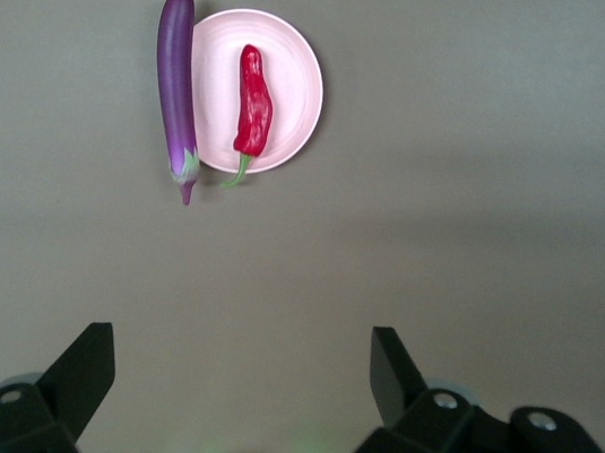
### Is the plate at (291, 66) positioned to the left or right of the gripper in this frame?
Right.

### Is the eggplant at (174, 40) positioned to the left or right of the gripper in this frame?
Left.

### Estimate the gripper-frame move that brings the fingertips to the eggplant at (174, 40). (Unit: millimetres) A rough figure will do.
Left: 98 mm, up: 198 mm, forward: 345 mm.

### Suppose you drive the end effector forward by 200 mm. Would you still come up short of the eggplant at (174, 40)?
Yes.

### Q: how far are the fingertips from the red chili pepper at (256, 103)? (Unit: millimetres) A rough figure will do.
401 mm.

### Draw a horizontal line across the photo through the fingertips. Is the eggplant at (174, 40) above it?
Yes.

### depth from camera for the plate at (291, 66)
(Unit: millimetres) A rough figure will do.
547 mm.

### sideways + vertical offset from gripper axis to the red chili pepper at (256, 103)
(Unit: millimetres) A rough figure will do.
Left: 8 mm, up: 130 mm.

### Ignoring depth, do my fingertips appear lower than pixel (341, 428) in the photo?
No.

